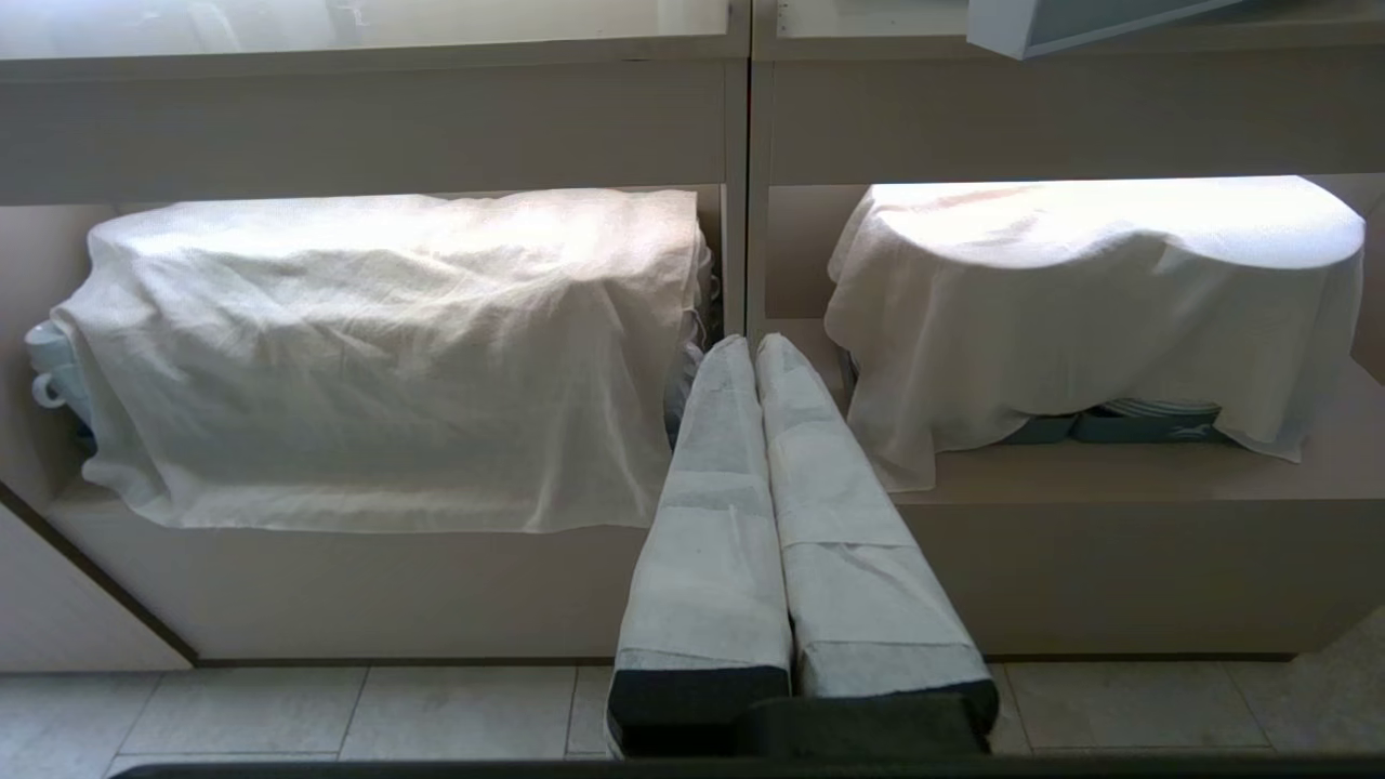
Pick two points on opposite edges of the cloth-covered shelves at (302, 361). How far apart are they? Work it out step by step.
True span ≈ 69.4 cm
Edge pixels: (77, 361), (677, 361)
Span in the image = 677 - 77 = 600 px
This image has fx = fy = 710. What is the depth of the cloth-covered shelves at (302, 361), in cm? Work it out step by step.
Distance from the camera = focal length · true span / span in the image = 710 · 69.4 / 600 = 82.1 cm
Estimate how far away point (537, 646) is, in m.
1.067
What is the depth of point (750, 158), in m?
0.531
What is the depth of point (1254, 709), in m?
1.050
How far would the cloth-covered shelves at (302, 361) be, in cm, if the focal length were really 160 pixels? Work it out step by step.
Distance from the camera = focal length · true span / span in the image = 160 · 69.4 / 600 = 18.5 cm
